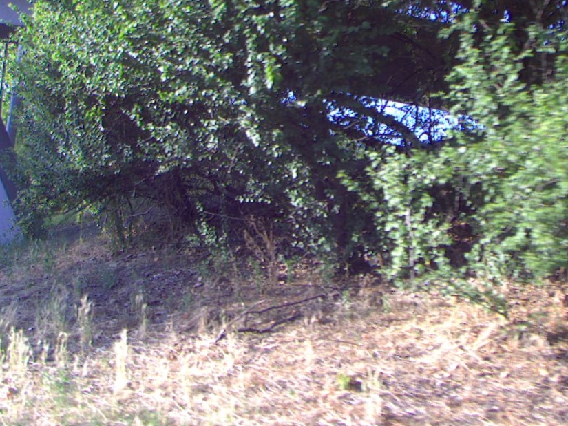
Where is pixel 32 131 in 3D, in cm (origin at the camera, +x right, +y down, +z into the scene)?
(-365, -114, 985)

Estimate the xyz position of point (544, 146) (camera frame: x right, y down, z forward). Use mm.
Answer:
(1343, -327, 3546)

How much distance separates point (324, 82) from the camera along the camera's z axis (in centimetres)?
535

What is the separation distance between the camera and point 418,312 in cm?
572

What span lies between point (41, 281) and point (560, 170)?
260 inches

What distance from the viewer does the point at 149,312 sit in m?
6.24

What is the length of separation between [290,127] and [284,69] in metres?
0.52

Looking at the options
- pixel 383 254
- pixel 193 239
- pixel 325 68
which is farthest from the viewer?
pixel 193 239

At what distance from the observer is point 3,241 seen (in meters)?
12.5

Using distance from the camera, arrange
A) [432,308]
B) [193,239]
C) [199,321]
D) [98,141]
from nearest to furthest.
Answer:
1. [432,308]
2. [199,321]
3. [98,141]
4. [193,239]

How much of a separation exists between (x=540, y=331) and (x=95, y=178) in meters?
5.66

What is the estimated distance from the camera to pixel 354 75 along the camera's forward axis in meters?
5.16

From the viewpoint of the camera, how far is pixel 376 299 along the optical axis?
594 cm

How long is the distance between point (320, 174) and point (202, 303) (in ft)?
5.33

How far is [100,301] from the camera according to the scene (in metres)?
7.06

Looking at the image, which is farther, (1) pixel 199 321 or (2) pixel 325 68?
(1) pixel 199 321

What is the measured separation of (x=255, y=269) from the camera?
23.9 ft

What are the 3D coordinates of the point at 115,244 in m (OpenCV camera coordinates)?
(-2.38, 0.44, 9.52)

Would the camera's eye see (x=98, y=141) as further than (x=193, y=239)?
No

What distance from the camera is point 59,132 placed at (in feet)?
28.2

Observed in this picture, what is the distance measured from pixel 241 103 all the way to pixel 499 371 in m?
2.80

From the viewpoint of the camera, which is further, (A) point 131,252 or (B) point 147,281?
(A) point 131,252

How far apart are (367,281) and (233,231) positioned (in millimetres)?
2746
